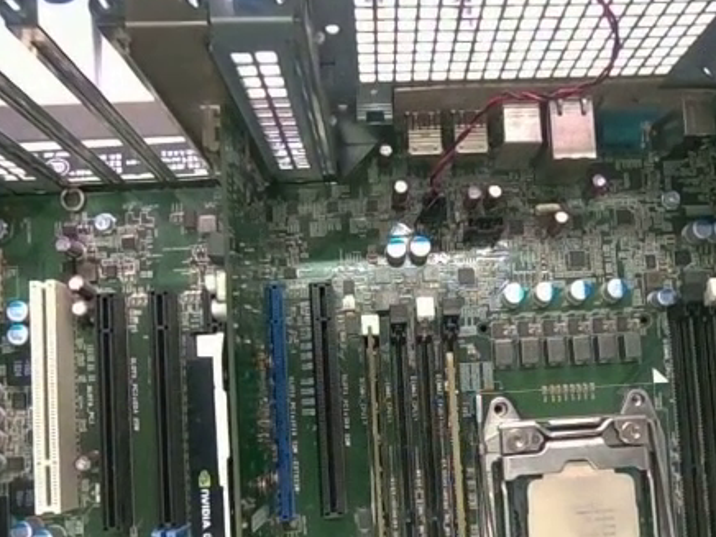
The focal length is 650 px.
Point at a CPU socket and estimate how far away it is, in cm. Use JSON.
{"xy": [578, 513], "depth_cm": 25.1}
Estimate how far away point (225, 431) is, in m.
0.184
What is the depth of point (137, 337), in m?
0.252
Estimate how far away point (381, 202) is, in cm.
26.3
